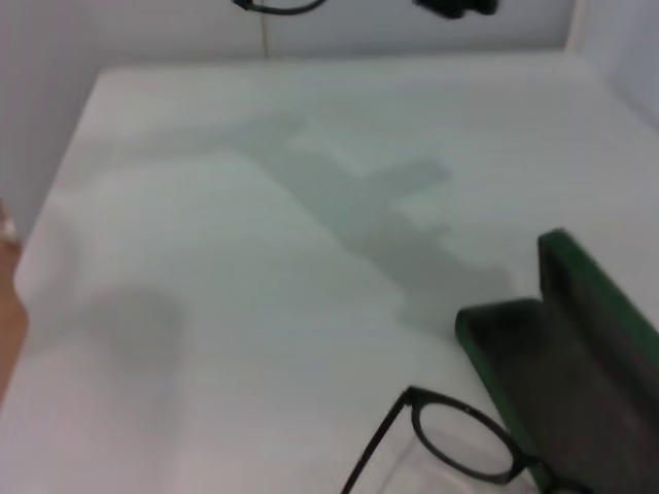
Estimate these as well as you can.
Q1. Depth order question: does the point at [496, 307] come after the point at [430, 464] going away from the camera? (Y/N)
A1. Y

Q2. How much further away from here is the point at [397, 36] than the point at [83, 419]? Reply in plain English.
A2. The gap is 0.430 m.

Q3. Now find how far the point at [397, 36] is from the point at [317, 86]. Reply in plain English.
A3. Looks like 0.138 m.

